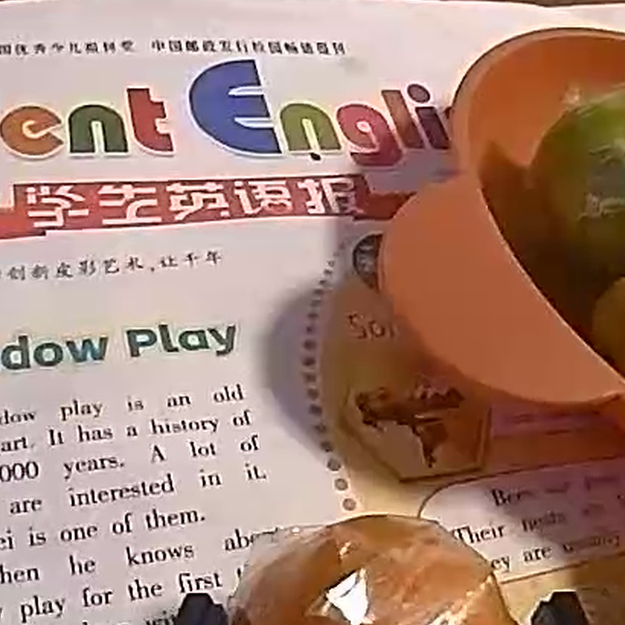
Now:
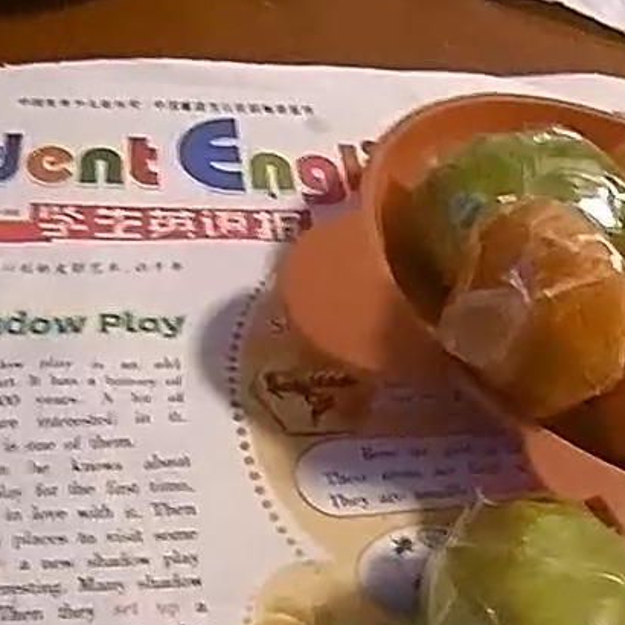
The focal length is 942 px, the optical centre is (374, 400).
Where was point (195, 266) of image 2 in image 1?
[238, 254]
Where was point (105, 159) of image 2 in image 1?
[101, 119]
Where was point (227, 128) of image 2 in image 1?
[247, 73]
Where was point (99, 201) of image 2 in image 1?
[101, 177]
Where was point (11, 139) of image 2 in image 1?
out of view
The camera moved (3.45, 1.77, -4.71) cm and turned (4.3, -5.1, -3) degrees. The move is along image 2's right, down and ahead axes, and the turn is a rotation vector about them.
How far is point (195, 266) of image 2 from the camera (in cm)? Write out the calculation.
Same point in image 1: (238, 254)
Lens distortion: small
With the camera's turn undone = (238, 254) rotated by (-4.3, 5.1, 3) degrees = (329, 322)
Parallax in x = 329 - 195 = 134 px
Pixels from centre = 329 - 374 = -45 px
Depth = (focal length * move right - pixels from centre * move ahead) / parallax = (942 * 3.45 - (-45) * (-4.71)) / 134 = (3249.9 - 211.95) / 134 = 3037.95 / 134 = 22.7 cm
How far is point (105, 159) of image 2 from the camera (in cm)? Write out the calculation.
Same point in image 1: (101, 119)
Lens distortion: too large to triangulate
Estimated depth ~ 23.9 cm
